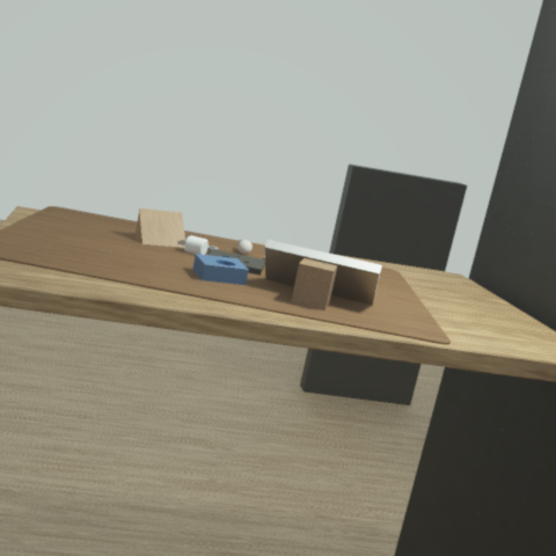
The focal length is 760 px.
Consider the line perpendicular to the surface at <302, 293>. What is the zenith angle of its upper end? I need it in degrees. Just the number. 90
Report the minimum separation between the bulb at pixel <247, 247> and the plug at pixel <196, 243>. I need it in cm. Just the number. 7.3
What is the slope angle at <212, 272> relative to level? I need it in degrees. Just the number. 90
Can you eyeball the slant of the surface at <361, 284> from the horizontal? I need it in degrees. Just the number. 46
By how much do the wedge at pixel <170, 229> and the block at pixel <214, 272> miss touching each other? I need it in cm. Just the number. 14.1
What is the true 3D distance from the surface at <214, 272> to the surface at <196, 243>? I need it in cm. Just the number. 15.4
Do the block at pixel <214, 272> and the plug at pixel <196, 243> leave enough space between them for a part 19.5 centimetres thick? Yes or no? No
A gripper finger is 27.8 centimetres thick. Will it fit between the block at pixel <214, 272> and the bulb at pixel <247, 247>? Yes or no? No
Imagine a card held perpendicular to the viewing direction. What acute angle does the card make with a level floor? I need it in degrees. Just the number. 77
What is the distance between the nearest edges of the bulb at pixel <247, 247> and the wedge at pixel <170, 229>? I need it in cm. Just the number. 9.2
